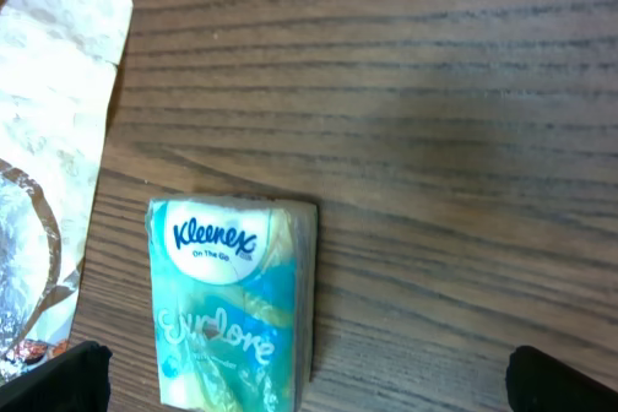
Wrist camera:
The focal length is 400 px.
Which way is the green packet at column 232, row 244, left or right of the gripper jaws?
left

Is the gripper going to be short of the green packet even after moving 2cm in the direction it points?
Yes.

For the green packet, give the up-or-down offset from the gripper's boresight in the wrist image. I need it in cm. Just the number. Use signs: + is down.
-1.4

